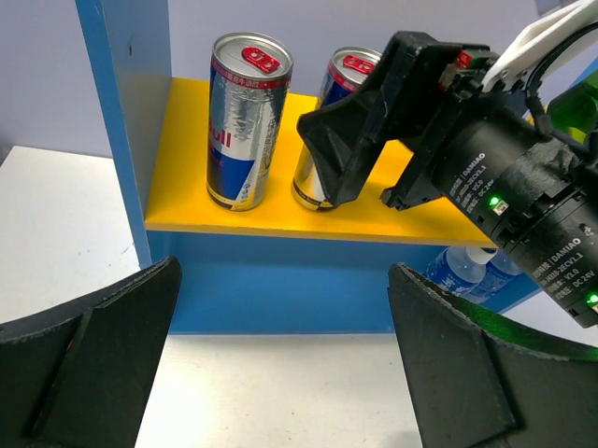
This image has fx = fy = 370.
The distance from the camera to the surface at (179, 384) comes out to nineteen inches.
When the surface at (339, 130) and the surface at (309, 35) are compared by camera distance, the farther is the surface at (309, 35).
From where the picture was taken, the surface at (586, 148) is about seven inches away.
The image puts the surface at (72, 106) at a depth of twenty-three inches.
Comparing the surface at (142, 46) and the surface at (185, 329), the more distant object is the surface at (185, 329).
